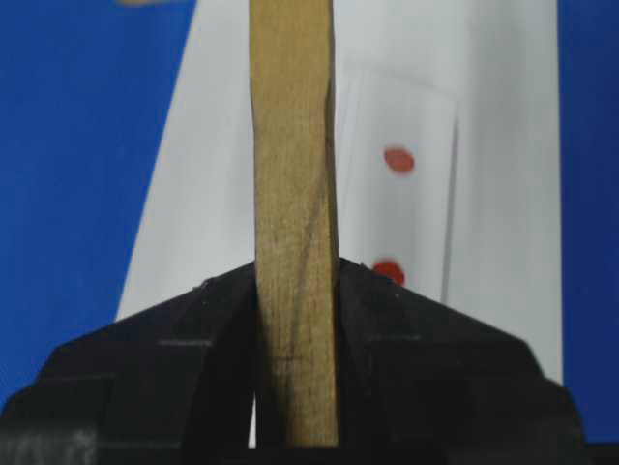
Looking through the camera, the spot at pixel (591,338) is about 14 in away.
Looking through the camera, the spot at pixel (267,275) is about 5 in away.
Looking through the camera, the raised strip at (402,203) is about 12 in away.
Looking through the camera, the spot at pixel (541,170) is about 15 in away.
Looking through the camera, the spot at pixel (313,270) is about 5 in away.
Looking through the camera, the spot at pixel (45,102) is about 11 in away.
